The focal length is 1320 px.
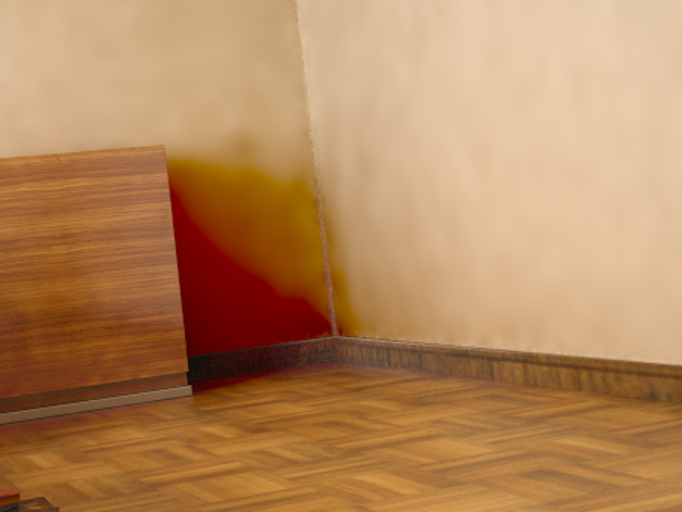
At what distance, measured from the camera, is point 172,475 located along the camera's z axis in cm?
324

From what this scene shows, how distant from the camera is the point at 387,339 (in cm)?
507

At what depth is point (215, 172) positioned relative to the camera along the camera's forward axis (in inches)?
207

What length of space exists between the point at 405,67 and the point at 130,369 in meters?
1.44

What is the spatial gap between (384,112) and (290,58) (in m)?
0.71

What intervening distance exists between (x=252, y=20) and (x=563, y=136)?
6.07ft

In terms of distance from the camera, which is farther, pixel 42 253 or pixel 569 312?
pixel 42 253

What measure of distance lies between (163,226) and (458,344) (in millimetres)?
1102

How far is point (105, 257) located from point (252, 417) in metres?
0.90

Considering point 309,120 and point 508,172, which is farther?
point 309,120

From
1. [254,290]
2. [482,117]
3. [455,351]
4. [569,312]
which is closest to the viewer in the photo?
[569,312]

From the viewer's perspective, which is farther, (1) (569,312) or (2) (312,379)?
(2) (312,379)

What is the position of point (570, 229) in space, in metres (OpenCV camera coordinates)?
(0.66, -0.08, 3.95)

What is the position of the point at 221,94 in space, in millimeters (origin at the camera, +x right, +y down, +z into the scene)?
(-478, -647, 5283)

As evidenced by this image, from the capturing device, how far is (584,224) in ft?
12.7

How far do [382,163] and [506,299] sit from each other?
0.87 meters

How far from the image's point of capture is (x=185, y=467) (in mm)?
3320

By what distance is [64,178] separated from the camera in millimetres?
4556

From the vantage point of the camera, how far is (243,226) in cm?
531

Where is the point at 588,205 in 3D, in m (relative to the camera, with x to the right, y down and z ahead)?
(0.70, -0.15, 3.85)

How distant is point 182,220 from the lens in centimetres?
520

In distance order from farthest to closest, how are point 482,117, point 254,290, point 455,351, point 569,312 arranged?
point 254,290
point 455,351
point 482,117
point 569,312

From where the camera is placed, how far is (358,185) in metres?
5.13
